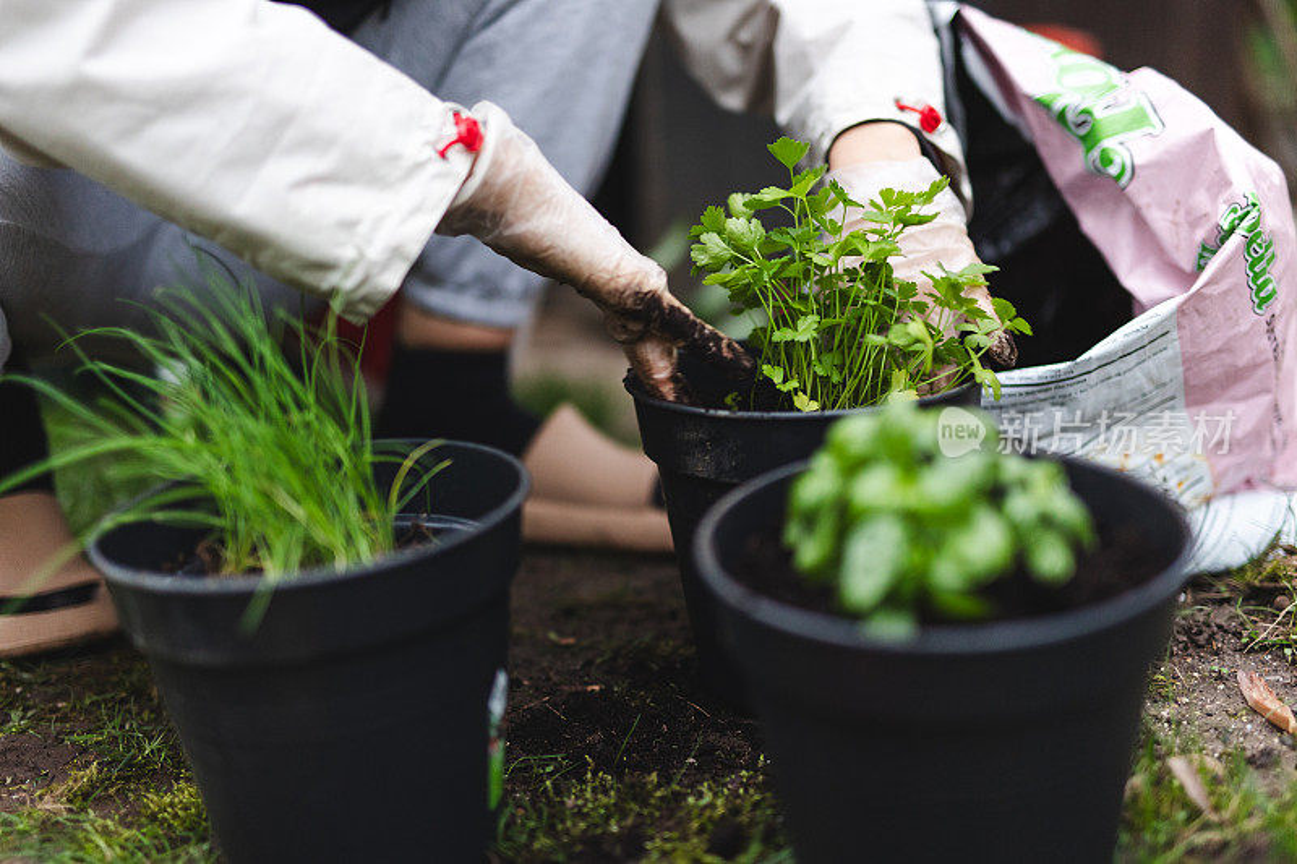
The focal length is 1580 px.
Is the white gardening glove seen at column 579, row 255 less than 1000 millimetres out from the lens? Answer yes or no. Yes
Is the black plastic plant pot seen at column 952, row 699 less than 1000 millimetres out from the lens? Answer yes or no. Yes
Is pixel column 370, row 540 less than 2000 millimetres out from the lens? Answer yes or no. Yes
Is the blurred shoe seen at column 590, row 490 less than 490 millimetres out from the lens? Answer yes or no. No
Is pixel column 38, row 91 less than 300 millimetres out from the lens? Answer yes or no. No
